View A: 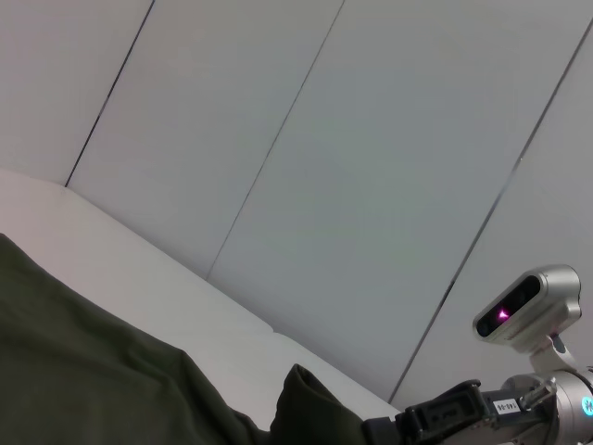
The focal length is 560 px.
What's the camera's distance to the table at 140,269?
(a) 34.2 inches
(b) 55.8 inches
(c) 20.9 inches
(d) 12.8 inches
a
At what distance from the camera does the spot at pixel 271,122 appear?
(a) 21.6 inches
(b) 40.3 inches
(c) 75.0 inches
b
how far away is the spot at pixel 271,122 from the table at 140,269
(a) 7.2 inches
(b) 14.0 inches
b
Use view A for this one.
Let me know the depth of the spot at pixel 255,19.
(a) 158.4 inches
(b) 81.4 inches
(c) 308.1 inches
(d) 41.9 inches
d
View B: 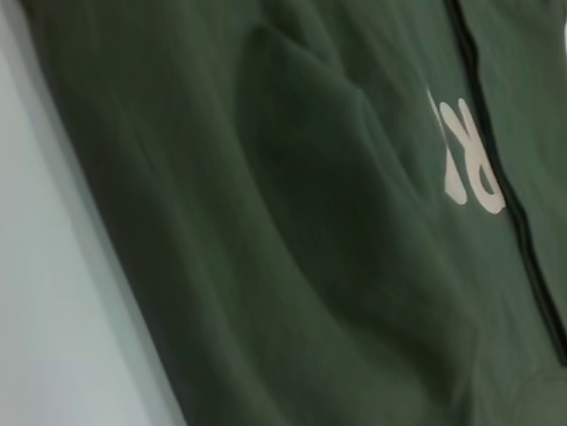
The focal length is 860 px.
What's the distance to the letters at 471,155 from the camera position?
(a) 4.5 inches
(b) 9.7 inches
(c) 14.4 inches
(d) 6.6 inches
c
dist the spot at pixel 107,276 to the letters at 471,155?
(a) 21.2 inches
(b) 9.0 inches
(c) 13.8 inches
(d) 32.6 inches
b
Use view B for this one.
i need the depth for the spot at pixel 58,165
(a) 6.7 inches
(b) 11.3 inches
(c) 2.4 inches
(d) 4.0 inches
a
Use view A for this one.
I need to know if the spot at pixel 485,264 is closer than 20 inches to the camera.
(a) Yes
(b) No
b
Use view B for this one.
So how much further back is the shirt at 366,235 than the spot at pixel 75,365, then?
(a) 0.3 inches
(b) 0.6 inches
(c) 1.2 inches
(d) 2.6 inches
d
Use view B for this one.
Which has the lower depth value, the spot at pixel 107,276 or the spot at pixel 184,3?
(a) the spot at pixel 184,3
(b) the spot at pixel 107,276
b
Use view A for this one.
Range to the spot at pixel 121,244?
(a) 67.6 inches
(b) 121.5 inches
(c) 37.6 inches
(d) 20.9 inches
c
